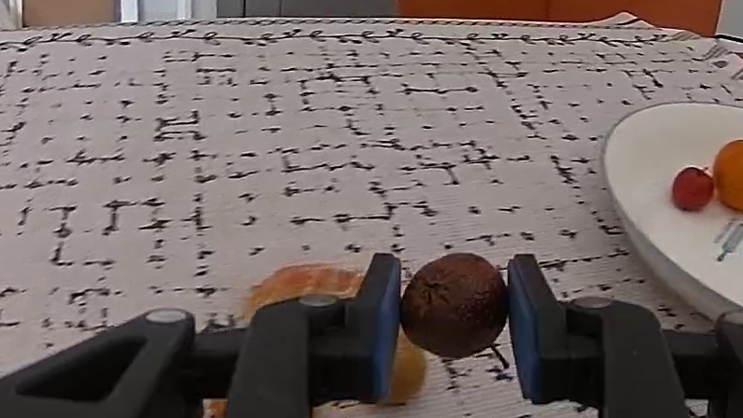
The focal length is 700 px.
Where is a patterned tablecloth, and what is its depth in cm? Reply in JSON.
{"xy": [186, 156], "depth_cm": 34.0}
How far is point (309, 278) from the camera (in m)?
0.26
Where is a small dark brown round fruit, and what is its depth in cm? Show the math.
Pixel: (454, 305)
Edge pixels: (454, 253), (454, 358)
Apparent size = 358 - 253 = 105 px
Actual size ≈ 2.1 cm
Depth = focal length · actual size / apparent size = 700 · 2.1 / 105 = 14.0 cm
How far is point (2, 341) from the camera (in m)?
0.21
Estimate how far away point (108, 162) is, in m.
0.32
